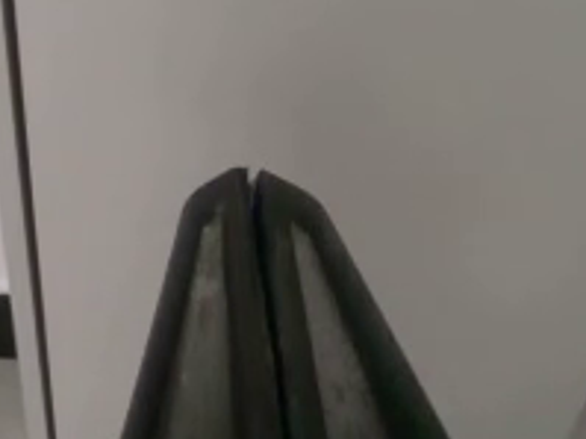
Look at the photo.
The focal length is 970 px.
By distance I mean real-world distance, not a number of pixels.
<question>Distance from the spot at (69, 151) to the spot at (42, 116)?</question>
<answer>1.9 centimetres</answer>
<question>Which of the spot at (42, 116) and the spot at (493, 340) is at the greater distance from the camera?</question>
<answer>The spot at (493, 340)</answer>
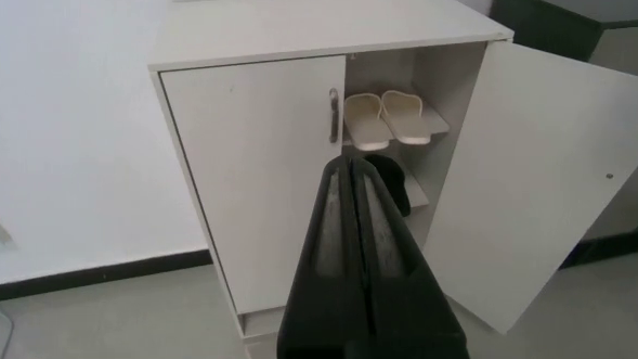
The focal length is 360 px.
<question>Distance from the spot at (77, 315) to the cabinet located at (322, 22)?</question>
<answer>116.8 centimetres</answer>
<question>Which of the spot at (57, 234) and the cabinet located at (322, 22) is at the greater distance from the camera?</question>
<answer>The spot at (57, 234)</answer>
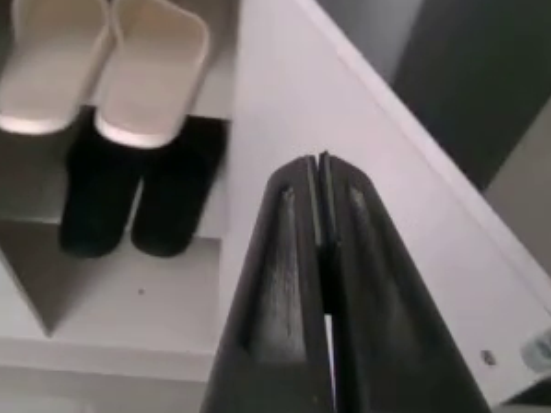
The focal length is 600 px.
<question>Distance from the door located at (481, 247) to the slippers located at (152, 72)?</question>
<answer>40.5 centimetres</answer>
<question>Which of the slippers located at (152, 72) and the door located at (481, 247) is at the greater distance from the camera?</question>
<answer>The slippers</answer>
